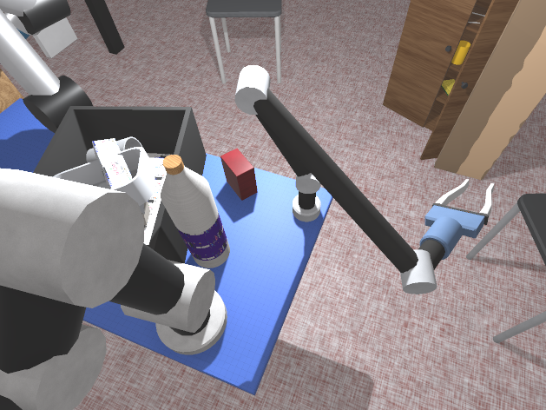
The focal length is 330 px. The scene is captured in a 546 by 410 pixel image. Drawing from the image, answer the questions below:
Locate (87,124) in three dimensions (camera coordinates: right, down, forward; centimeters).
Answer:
(-47.5, -20.4, 90.5)

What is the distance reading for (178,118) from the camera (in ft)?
2.859

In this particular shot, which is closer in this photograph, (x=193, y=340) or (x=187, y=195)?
(x=187, y=195)

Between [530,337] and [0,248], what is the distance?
5.639ft

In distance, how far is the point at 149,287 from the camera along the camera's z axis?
43.1cm

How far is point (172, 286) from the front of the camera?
48.7 cm

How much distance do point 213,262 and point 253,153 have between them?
4.237ft

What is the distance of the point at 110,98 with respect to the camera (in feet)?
7.639

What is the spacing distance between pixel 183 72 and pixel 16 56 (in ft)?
5.726

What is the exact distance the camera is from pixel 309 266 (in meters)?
1.540

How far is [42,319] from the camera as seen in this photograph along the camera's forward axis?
0.328 m

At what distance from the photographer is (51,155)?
78.9 centimetres

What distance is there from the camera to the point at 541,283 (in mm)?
1425

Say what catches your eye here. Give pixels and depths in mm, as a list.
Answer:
- bottle [194,213]: 605 mm
- box [240,174]: 815 mm

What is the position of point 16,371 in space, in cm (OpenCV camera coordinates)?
(-27.4, 17.9, 36.7)

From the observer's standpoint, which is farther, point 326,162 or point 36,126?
point 36,126

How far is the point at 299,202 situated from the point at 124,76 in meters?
2.164

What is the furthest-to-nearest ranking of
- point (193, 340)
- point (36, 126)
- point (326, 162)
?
1. point (36, 126)
2. point (193, 340)
3. point (326, 162)
